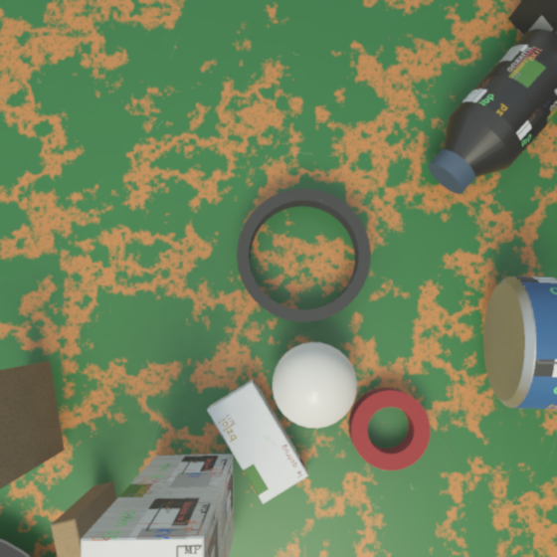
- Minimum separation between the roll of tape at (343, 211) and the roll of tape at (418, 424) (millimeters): 61
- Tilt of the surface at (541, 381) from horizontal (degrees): 32
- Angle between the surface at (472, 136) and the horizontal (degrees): 36
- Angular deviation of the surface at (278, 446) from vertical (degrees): 90
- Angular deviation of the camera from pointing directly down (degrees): 4
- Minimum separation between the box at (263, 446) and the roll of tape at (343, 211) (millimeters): 48
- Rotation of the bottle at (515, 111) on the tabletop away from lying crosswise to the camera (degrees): 48
